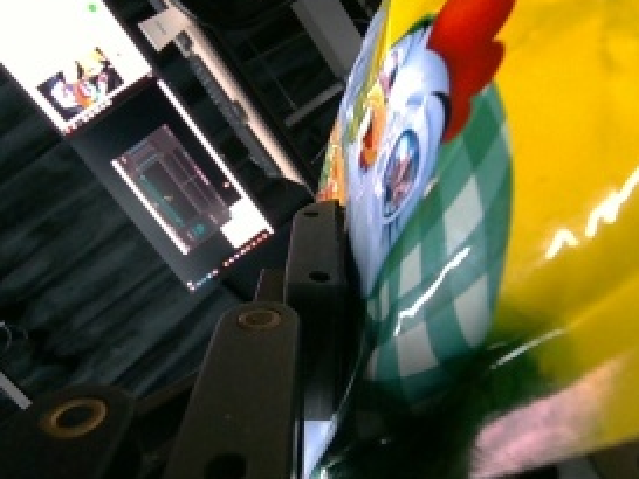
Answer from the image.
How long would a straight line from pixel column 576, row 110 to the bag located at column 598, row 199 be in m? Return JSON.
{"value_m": 0.01}
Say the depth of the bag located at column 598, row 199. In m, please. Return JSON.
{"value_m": 0.05}
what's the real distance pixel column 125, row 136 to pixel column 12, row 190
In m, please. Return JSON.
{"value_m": 0.74}
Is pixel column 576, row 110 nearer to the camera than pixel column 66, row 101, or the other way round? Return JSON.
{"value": "pixel column 576, row 110"}
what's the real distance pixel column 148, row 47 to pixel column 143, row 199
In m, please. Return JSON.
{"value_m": 0.48}
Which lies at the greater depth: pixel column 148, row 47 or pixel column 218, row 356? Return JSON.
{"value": "pixel column 148, row 47"}
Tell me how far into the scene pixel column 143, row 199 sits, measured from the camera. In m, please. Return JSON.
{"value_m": 1.73}
